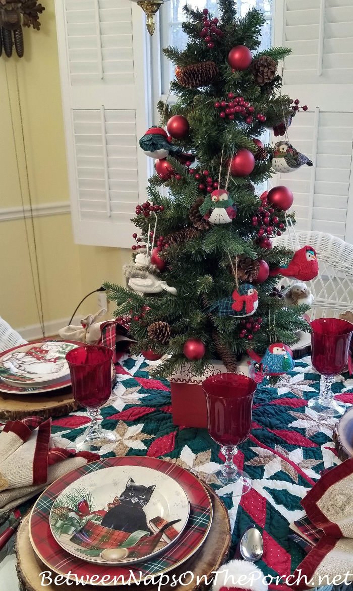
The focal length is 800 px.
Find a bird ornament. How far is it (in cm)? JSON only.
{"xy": [144, 277], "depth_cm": 142.0}
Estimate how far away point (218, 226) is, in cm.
139.1
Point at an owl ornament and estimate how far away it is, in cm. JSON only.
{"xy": [238, 302], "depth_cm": 135.5}
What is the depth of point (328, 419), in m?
1.464
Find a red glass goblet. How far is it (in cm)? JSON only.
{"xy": [230, 422], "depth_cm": 122.0}
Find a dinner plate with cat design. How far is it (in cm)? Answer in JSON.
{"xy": [119, 515], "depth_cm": 116.9}
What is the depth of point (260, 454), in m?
1.367
